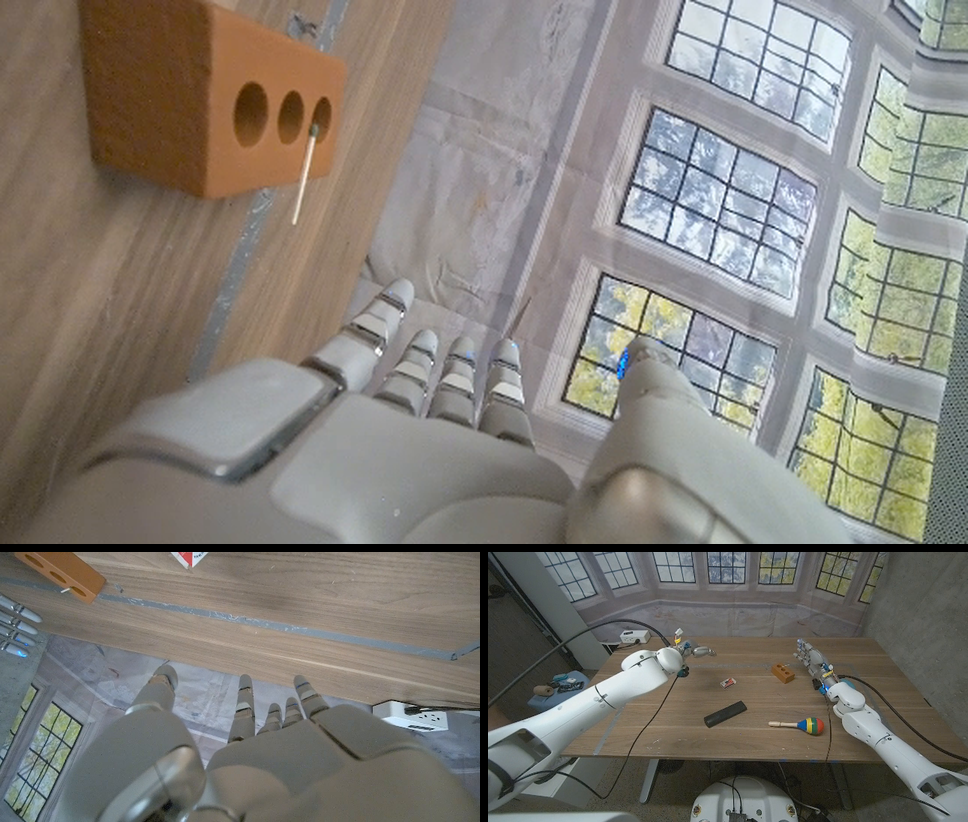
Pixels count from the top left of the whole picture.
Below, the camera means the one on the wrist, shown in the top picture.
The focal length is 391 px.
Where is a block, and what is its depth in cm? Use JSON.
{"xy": [197, 97], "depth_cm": 12.0}
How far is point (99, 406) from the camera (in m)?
0.164
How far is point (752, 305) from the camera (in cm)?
53.9
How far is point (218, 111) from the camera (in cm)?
12.5
